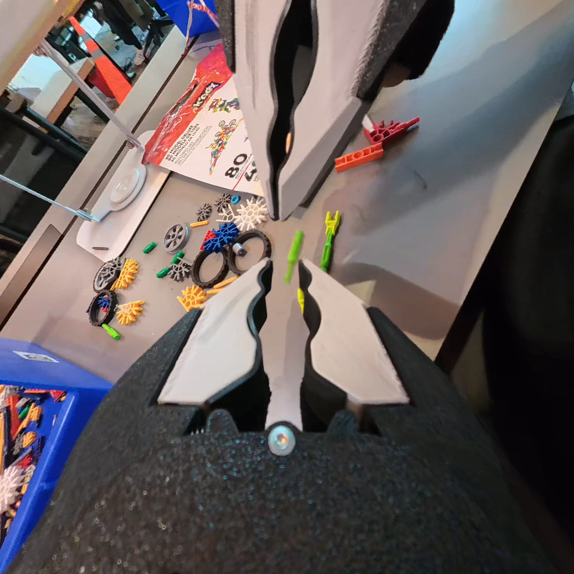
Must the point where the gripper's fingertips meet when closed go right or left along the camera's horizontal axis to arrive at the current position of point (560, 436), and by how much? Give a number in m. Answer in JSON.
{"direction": "right", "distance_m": 0.134}

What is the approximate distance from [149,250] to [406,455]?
31.8cm

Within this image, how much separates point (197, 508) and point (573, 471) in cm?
17.9

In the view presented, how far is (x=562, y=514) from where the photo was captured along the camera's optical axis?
12.4 cm

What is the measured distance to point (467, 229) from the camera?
0.15 meters

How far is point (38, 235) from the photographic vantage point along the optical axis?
1.654 ft

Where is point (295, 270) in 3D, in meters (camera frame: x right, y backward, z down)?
(0.007, -0.192, -0.013)

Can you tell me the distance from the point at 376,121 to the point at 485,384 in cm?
21.1

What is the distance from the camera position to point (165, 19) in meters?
2.93

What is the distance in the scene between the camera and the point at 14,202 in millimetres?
1047

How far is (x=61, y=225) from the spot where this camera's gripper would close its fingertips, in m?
0.54

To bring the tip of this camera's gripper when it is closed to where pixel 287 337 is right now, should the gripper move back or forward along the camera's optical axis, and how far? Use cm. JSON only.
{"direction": "forward", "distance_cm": 2.4}

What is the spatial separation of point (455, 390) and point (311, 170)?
0.316 ft

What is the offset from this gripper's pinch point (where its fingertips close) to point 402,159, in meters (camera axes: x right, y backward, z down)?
(0.087, -0.031, -0.081)

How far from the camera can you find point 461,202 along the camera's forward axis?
0.15m

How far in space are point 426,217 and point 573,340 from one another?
96 millimetres

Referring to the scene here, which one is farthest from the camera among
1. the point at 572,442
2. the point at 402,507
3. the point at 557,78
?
the point at 557,78

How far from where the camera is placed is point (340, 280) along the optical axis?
0.565ft

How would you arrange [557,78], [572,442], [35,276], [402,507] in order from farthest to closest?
[35,276] → [557,78] → [572,442] → [402,507]

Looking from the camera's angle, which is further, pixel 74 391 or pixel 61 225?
pixel 61 225

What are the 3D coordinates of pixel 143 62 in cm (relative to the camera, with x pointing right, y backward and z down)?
(-191.4, -320.2, -298.4)

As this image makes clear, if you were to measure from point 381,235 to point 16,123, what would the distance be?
1.48m

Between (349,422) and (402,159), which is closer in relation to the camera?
(349,422)

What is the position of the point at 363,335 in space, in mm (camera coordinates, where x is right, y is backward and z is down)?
(26, -82, 17)

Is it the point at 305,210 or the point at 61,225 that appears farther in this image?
the point at 61,225

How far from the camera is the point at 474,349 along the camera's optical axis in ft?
0.44

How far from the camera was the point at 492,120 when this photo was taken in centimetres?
16.2
